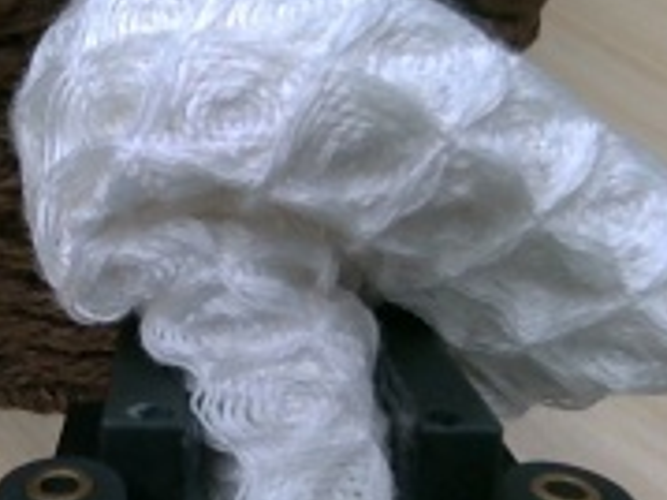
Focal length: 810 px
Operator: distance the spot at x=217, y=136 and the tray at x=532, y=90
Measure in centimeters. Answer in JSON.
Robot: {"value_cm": null}
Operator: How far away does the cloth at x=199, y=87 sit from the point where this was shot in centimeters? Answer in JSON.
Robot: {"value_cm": 6.4}
